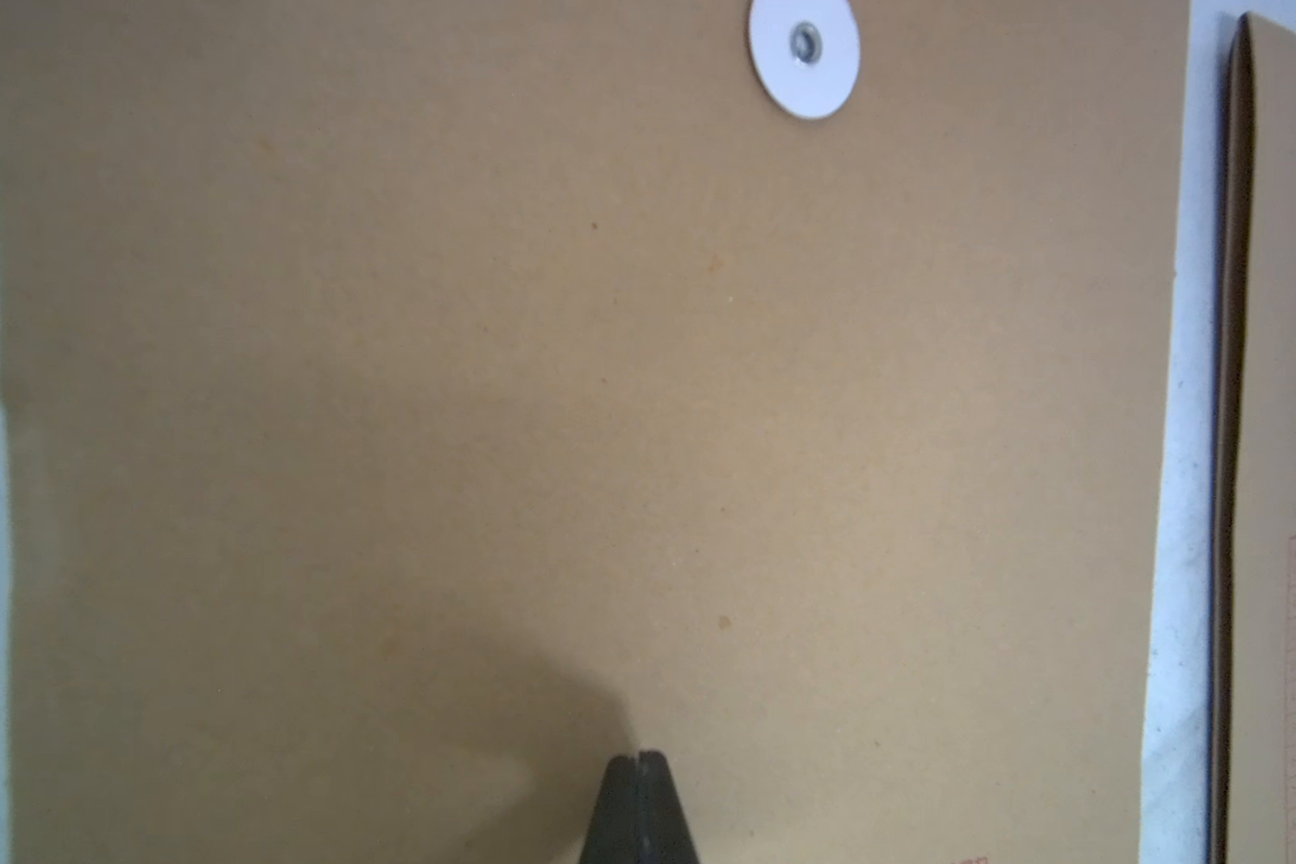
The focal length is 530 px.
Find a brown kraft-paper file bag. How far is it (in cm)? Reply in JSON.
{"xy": [571, 411], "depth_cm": 9.2}
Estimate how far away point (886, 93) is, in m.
0.11
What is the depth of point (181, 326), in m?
0.07
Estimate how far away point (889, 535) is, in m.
0.12
